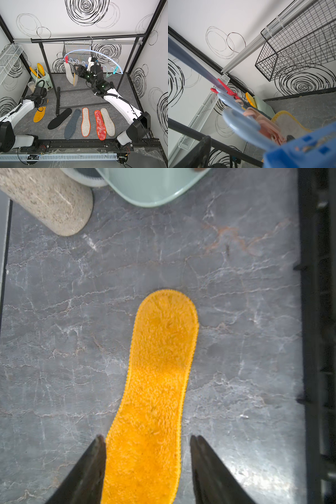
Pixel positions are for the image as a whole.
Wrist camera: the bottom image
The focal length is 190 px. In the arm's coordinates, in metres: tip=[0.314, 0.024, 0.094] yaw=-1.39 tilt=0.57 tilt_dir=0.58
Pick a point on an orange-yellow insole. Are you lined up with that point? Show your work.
Orange-yellow insole: at (157, 390)
Going straight down, the gripper lands at: (169, 399)
Offset right in the picture ≈ -0.012 m
Offset up in the picture ≈ 0.008 m
Picture right, in the arm's axes = (cos(yaw), sin(yaw)) = (cos(-1.39), sin(-1.39)) = (0.180, -0.984)
Picture up, in the arm's axes = (-sin(yaw), cos(yaw)) = (0.984, 0.180)
Move = offset right · picture right + offset up · picture up = -0.012 · (0.180, -0.984) + 0.008 · (0.984, 0.180) = (0.006, 0.013) m
New position = tip + move = (0.314, 0.024) + (0.006, 0.013) = (0.320, 0.037) m
Distance to move = √(0.006² + 0.013²) = 0.014 m
Lined up (within 0.02 m)? 0.014 < 0.02, so yes
